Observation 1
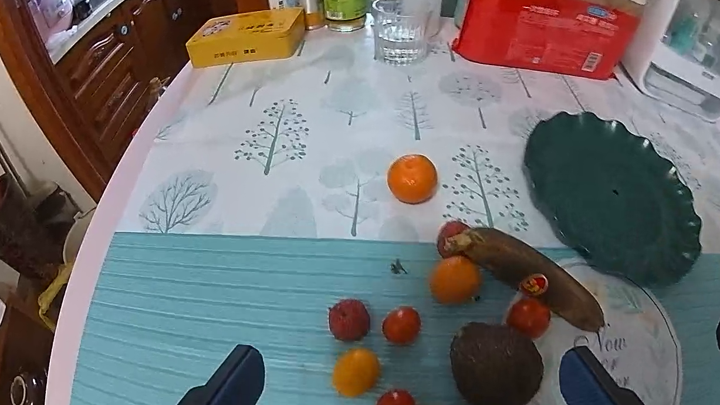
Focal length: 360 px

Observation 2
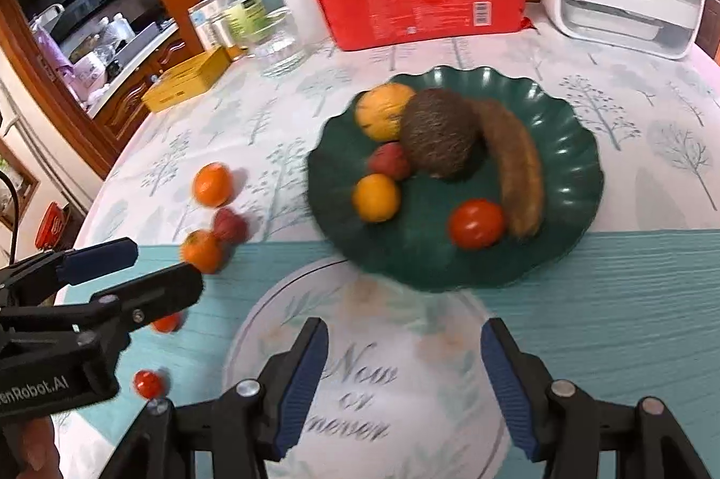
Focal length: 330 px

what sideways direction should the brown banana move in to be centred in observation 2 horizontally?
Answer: left
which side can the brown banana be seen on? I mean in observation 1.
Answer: right
